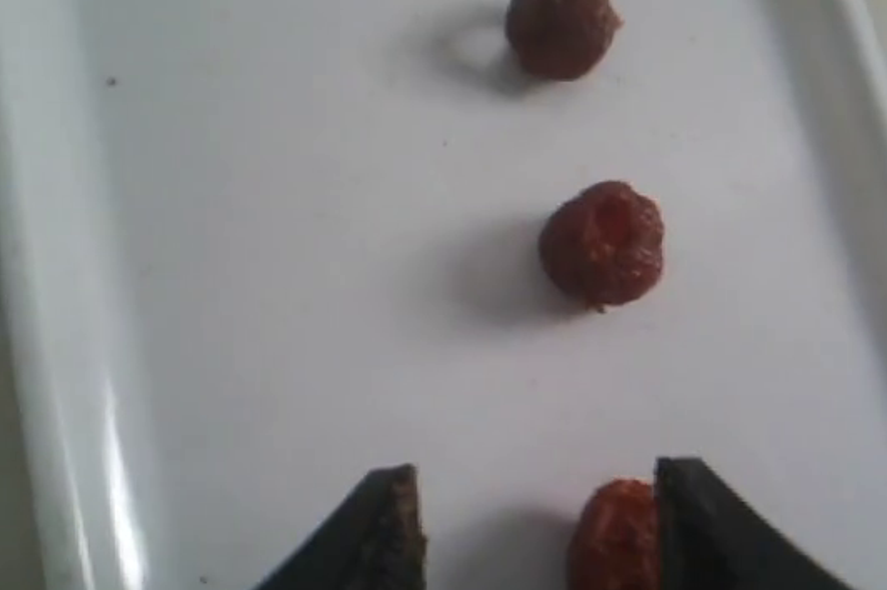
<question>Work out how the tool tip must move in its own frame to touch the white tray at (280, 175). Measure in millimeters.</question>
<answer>54 to the left, then 36 up, then 73 forward</answer>
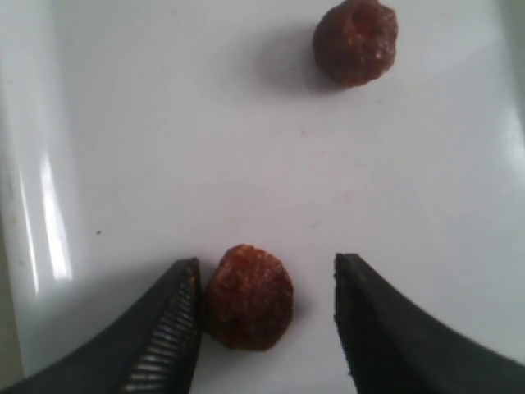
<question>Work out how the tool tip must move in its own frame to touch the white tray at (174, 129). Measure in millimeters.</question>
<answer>30 to the left, then 40 up, then 29 forward</answer>
